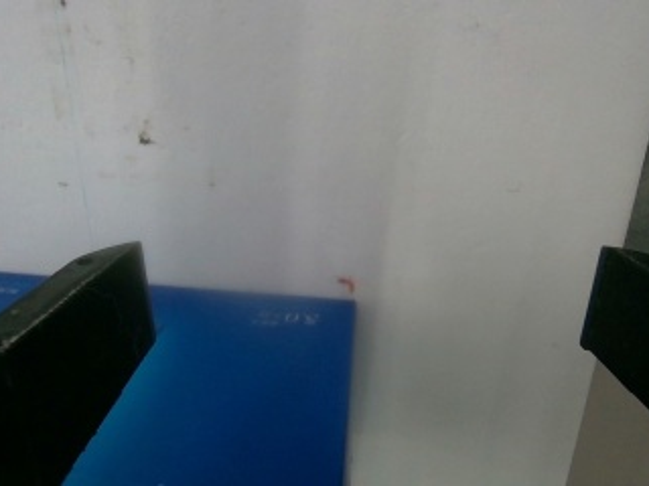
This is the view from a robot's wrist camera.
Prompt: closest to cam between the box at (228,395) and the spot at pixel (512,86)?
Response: The box at (228,395) is nearer.

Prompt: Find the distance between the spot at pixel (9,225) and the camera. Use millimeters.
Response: Looks like 262mm.

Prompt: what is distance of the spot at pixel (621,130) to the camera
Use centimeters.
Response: I'd estimate 21.6cm.

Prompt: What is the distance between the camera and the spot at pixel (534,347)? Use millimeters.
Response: 255mm, roughly.

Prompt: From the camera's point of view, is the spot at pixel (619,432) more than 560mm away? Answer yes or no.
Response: no

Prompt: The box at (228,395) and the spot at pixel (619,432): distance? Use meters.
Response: ~0.276m

